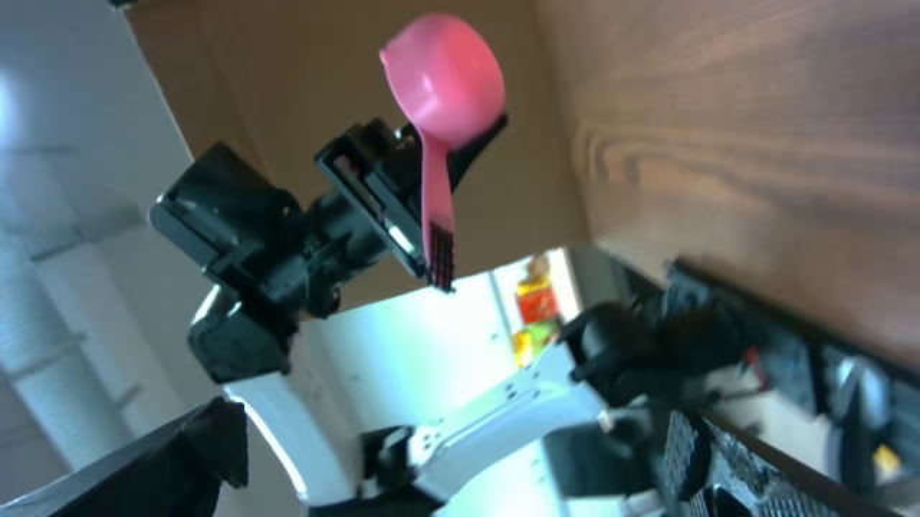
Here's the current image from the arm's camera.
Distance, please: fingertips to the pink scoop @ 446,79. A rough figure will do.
191 mm.

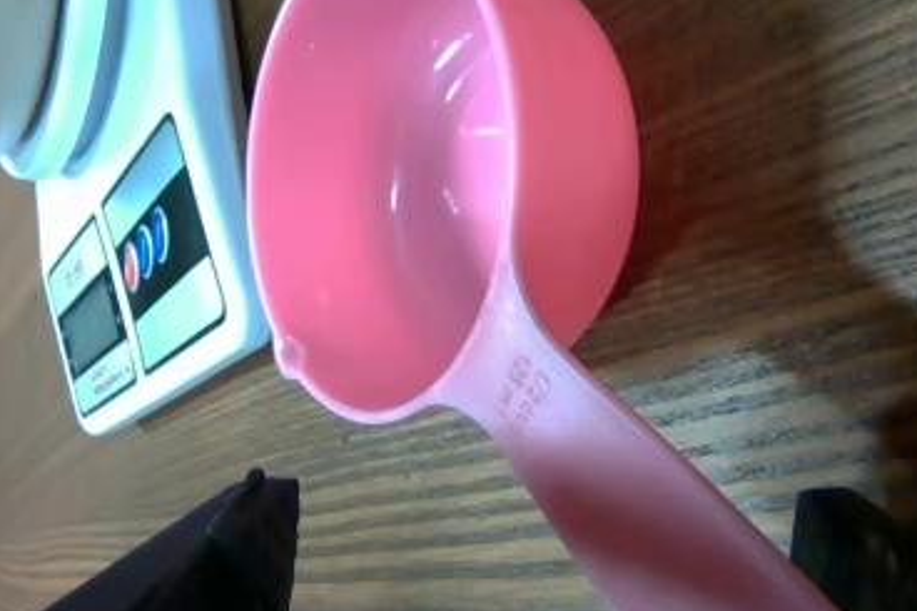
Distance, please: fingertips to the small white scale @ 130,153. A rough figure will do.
182 mm.

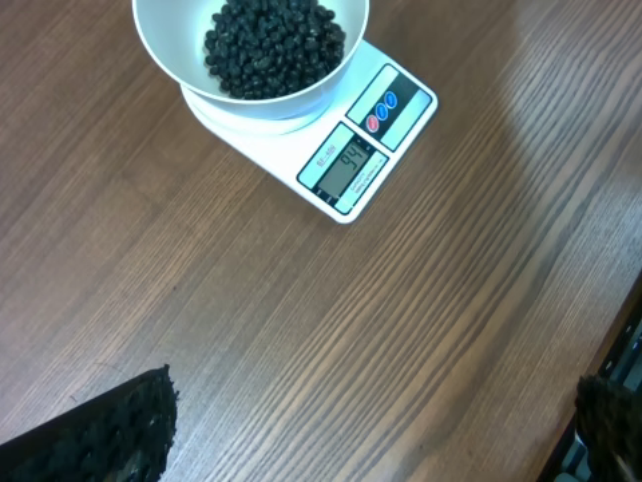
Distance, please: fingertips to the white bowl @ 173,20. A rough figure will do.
359 mm.

